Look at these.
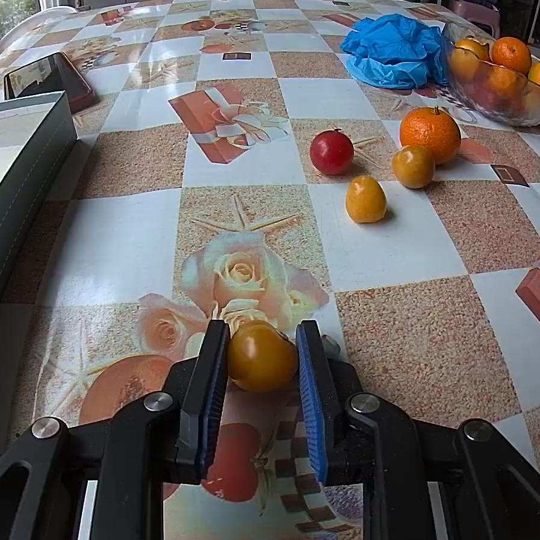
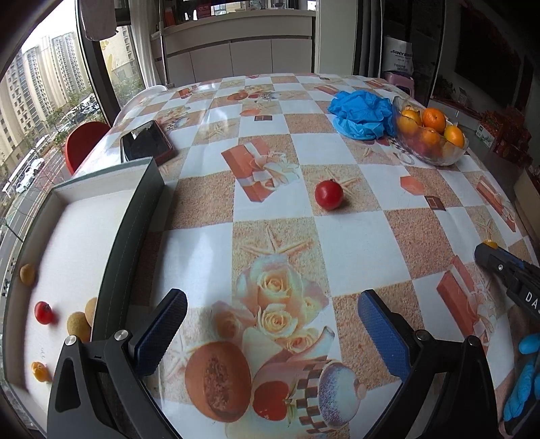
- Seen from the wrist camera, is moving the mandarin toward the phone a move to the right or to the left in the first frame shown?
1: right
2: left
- 2
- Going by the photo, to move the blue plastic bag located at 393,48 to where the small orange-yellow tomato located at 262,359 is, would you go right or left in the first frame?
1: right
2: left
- 2
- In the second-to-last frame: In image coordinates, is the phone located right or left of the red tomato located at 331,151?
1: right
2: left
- 2
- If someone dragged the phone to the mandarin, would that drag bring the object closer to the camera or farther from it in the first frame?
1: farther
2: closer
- 2
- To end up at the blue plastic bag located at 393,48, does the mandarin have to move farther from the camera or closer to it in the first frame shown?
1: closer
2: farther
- 2
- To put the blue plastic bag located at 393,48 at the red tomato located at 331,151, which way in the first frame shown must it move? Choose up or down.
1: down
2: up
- 1
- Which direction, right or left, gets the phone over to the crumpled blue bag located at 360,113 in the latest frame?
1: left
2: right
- 2
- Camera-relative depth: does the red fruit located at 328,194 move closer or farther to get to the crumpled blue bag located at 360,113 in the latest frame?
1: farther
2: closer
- 1
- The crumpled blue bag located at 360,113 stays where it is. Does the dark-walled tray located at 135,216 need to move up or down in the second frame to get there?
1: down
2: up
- 2
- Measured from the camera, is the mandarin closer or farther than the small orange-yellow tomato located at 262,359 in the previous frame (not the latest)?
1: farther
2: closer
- 1
